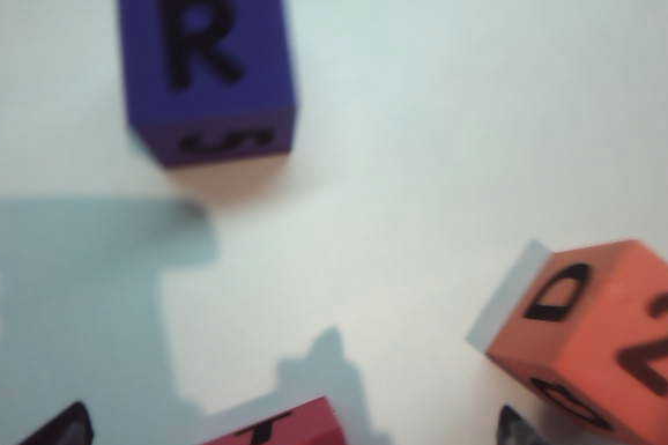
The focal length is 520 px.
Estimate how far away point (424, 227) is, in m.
0.209
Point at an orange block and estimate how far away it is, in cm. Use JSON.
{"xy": [601, 336], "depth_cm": 16.0}
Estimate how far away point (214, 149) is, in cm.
18.5
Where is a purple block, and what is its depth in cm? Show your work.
Position in the image: (206, 51)
Opposite edges: (124, 66), (288, 51)
Apparent size = √((288 − 124)² + (66 − 51)²) = 165 px
True size ≈ 4.7 cm
Distance = focal length × true size / apparent size = 520 × 4.7 / 165 = 14.8 cm
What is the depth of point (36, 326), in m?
0.186
